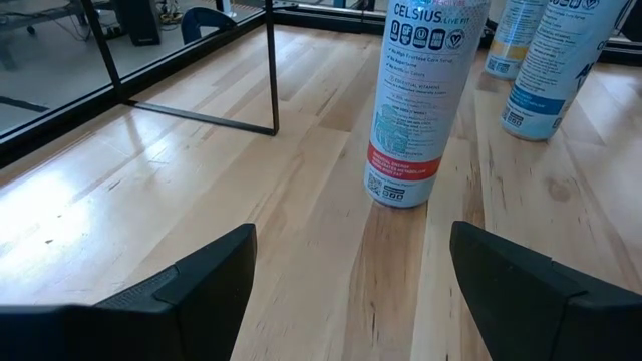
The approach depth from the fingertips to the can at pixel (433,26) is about 9.3 centimetres.
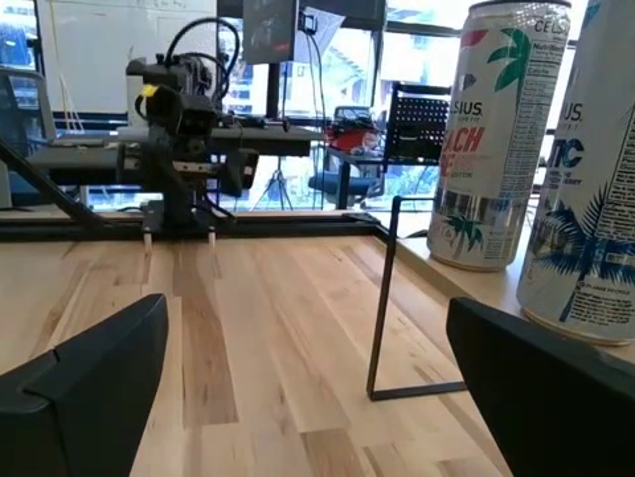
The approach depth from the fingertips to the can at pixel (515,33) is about 16.1 centimetres.
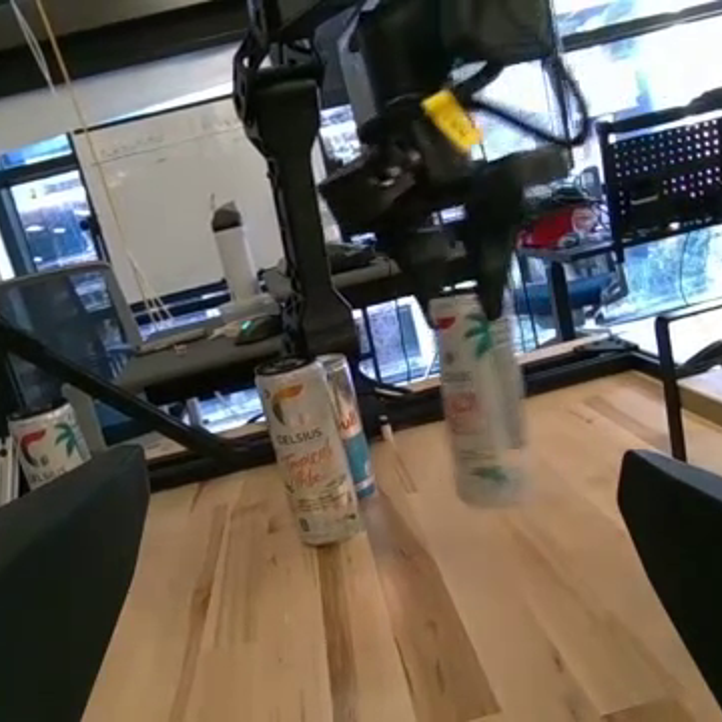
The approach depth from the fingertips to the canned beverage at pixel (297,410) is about 37.7 centimetres.
